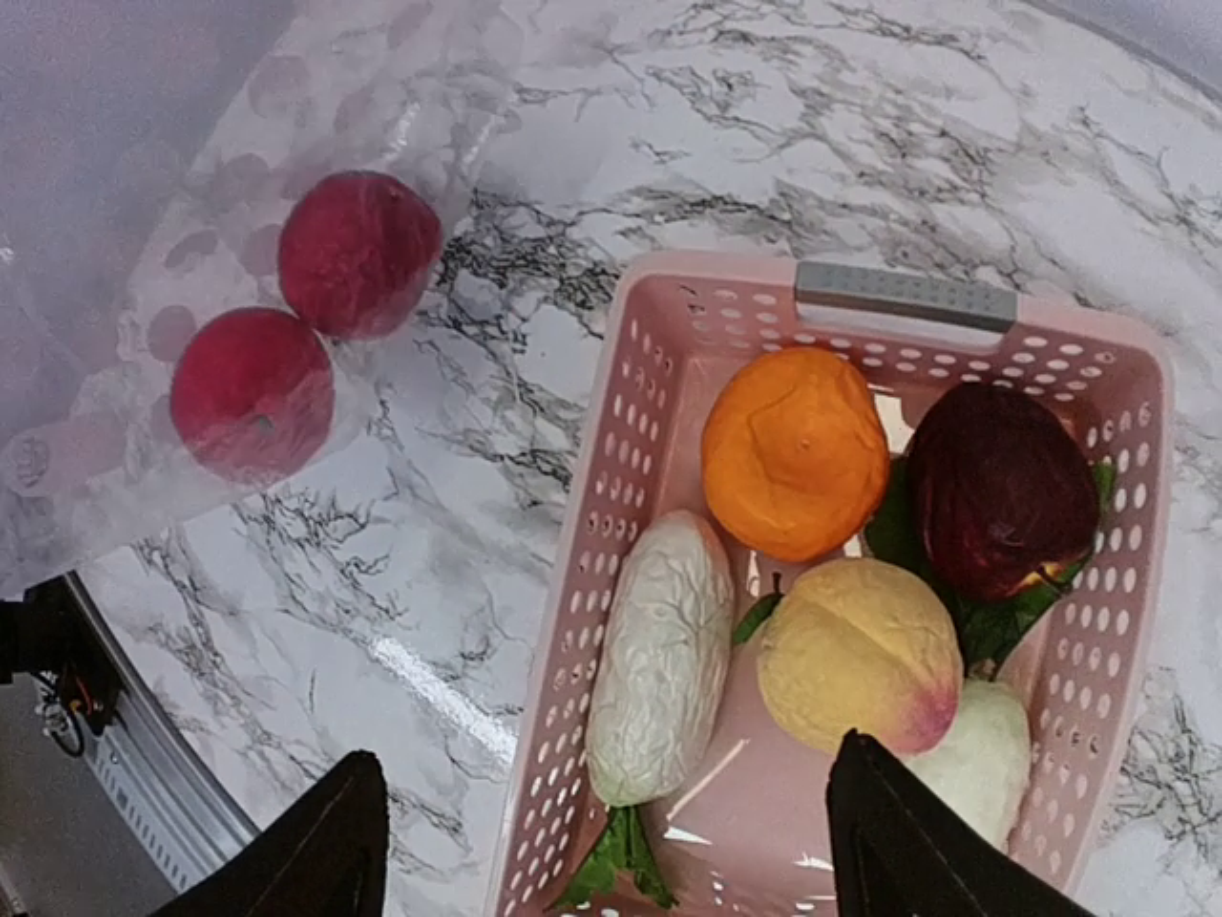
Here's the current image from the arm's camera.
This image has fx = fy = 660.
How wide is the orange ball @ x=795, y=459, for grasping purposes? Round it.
7 centimetres
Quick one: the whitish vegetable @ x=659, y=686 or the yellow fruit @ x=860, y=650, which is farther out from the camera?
the whitish vegetable
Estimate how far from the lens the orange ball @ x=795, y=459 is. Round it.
24 centimetres
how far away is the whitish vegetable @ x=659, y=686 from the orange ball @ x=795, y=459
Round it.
10 centimetres
